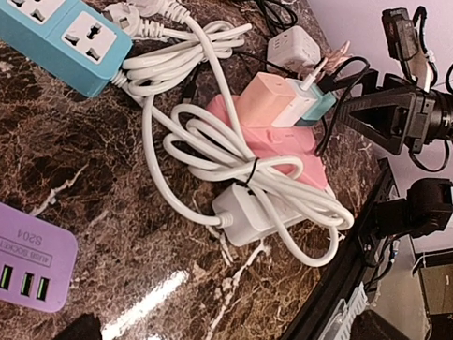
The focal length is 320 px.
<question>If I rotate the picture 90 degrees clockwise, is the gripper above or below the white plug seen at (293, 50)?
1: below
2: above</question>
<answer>2</answer>
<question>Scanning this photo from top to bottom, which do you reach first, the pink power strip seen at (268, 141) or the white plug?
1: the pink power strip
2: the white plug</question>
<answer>2</answer>
